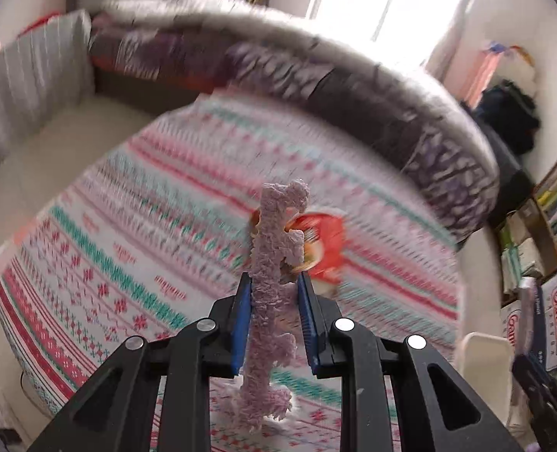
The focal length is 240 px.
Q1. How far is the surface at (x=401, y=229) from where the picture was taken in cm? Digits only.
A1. 35

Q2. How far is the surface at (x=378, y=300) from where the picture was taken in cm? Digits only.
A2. 27

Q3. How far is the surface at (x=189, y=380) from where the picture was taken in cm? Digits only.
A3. 5

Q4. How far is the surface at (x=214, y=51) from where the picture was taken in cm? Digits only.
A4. 50

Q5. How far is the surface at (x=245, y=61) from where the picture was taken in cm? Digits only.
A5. 49

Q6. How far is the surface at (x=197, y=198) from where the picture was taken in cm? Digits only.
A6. 29

